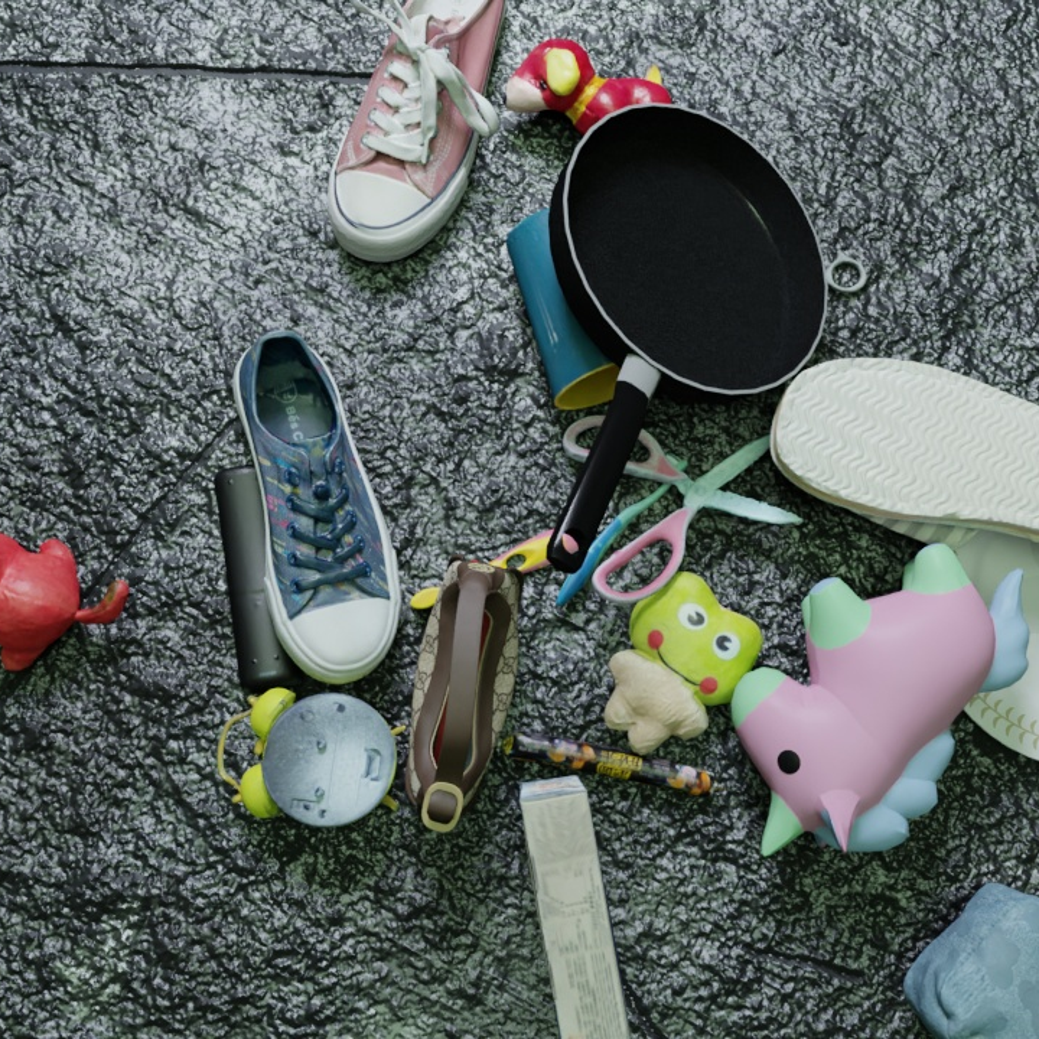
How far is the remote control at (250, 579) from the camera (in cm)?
87.1
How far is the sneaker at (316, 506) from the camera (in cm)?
84.6
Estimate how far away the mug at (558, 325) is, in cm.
89.4
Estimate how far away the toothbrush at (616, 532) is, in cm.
90.0
